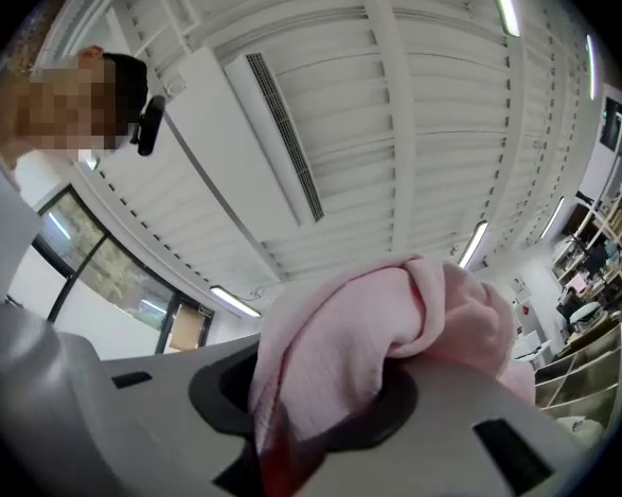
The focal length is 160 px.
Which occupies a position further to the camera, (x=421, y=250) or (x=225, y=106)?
(x=421, y=250)

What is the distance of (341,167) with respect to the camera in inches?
56.27

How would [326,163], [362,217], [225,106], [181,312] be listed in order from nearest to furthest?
[225,106]
[326,163]
[362,217]
[181,312]

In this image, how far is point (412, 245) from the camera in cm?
225.1

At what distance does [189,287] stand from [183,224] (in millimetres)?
1406

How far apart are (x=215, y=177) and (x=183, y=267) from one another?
6.829 feet

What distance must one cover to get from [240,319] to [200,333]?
3.217ft

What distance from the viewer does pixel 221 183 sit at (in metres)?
1.161

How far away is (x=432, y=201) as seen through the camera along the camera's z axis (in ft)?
5.589

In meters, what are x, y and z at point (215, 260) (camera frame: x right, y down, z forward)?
(-1.504, 0.186, 2.297)

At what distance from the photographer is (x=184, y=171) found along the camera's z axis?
4.253 feet

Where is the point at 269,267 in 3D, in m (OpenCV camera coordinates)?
(-0.581, 0.270, 2.199)

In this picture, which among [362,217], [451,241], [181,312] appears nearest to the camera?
[362,217]

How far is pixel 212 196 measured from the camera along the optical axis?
1350mm

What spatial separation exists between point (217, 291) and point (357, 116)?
8.768ft

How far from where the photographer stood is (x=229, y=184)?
117.4cm

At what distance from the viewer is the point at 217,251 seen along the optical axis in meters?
2.160

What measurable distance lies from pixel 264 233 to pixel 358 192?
1.083 meters

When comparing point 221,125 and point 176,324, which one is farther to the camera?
point 176,324

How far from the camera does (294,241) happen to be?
2.096 meters

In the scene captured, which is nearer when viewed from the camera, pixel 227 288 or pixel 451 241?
pixel 451 241

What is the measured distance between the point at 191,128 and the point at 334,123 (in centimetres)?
111.2

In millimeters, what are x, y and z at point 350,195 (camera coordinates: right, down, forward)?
(422, -568, 1648)
